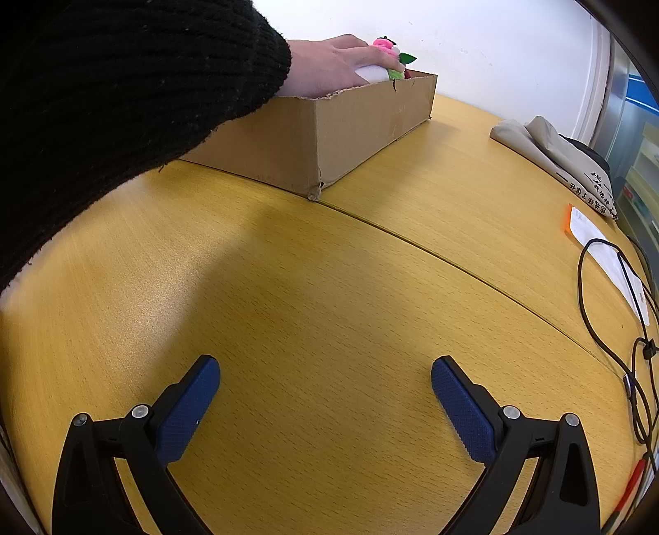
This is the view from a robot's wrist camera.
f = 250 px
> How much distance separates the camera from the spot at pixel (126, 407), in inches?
3.5 inches
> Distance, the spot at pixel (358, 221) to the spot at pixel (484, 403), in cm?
13.4 centimetres
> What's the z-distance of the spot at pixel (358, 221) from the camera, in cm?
16.7 centimetres
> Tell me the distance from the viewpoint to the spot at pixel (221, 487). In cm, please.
7.5 centimetres
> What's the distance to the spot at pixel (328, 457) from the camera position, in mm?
86 millimetres
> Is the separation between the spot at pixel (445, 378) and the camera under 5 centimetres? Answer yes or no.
No
